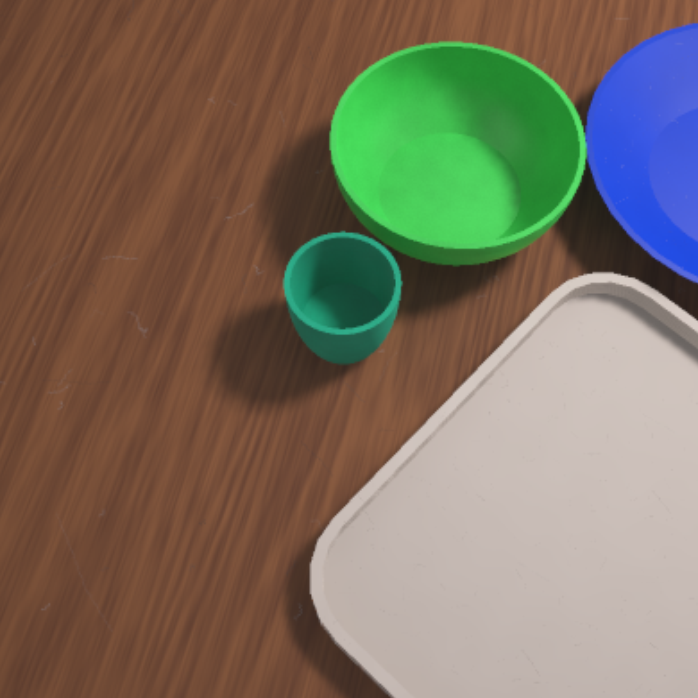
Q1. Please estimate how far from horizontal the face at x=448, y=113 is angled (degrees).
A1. 45

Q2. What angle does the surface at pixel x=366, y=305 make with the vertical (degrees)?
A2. 89

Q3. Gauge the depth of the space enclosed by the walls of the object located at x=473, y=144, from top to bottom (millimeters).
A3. 36

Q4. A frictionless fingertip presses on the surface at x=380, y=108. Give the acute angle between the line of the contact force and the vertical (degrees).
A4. 61

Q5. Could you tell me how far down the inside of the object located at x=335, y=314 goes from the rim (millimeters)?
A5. 31

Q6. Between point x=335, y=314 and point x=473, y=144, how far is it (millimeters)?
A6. 116

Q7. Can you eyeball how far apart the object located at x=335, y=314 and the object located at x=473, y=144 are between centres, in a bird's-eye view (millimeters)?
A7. 86

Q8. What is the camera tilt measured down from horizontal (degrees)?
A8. 64

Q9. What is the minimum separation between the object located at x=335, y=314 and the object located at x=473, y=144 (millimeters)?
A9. 8

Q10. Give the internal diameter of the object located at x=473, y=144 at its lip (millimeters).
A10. 105

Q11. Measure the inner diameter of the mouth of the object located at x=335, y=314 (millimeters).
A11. 42

